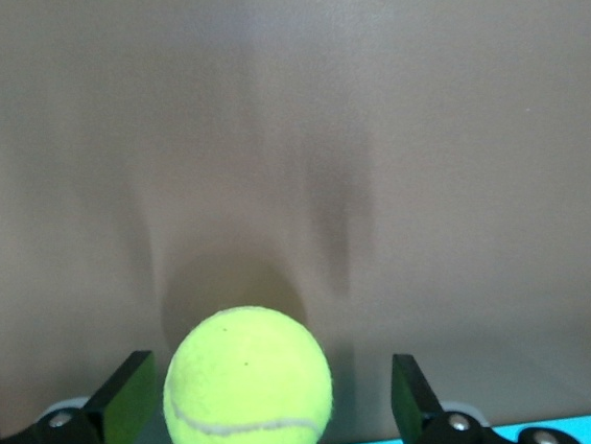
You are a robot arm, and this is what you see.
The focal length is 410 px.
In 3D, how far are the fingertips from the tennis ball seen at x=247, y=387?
2.4 centimeters away.
